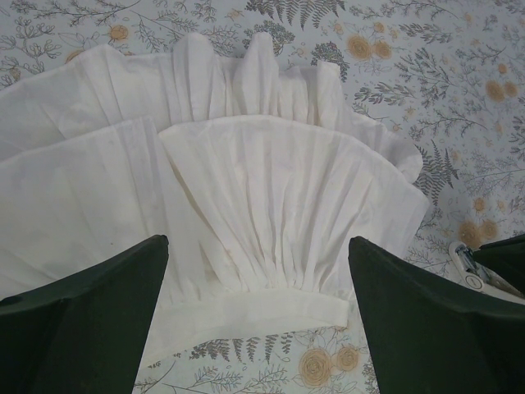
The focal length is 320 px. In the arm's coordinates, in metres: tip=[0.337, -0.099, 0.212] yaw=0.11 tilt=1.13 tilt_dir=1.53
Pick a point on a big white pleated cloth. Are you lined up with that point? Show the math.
Big white pleated cloth: pixel (259, 194)
Spot straight below the gripper: (207, 258)
Error right in the picture ≈ 0.052 m
Error up in the picture ≈ 0.066 m
Picture right, in the arm's axes = (cos(yaw), sin(yaw)) = (cos(0.11), sin(0.11)) = (0.994, 0.110)
Picture up, in the arm's axes = (-sin(yaw), cos(yaw)) = (-0.110, 0.994)
Move = error right · picture right + error up · picture up = 0.052 · (0.994, 0.110) + 0.066 · (-0.110, 0.994) = (0.044, 0.071) m
New position = tip + move = (0.337, -0.099) + (0.044, 0.071) = (0.381, -0.028) m
Distance to move = √(0.044² + 0.071²) = 0.084 m
Lined up (within 0.02 m)? 0.084 ≥ 0.02, so no
